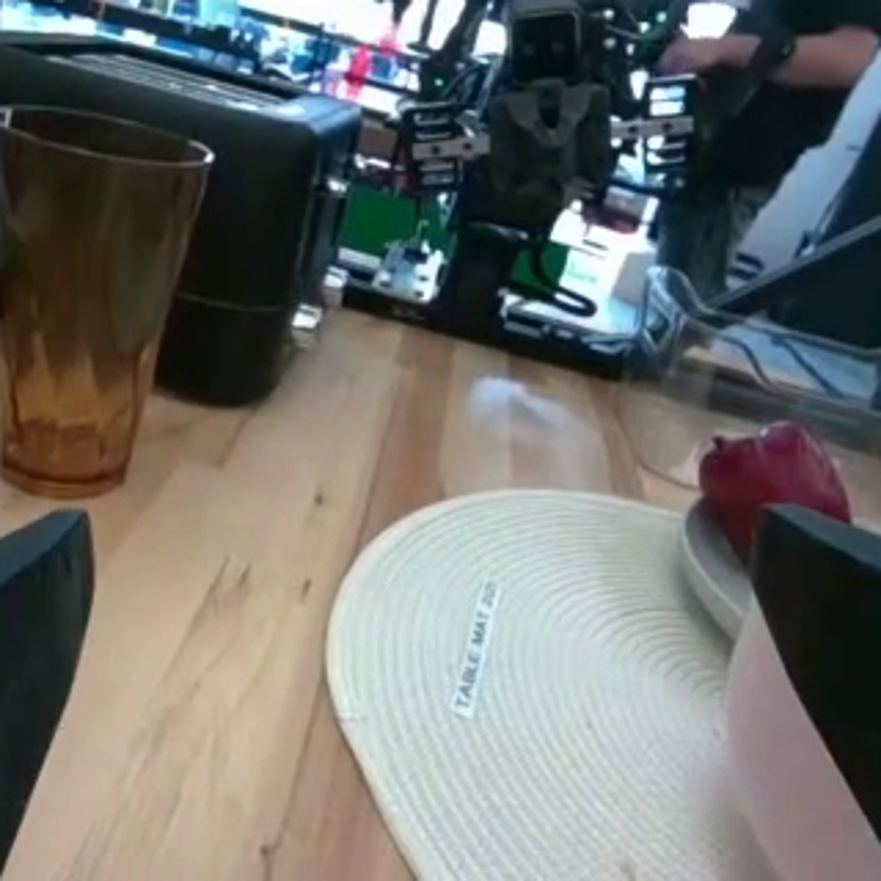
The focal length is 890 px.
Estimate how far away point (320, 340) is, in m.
0.69
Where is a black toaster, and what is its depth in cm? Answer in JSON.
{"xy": [276, 133], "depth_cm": 48.6}
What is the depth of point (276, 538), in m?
0.42
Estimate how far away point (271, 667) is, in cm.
34.2
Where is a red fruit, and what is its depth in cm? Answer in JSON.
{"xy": [766, 469], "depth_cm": 46.9}
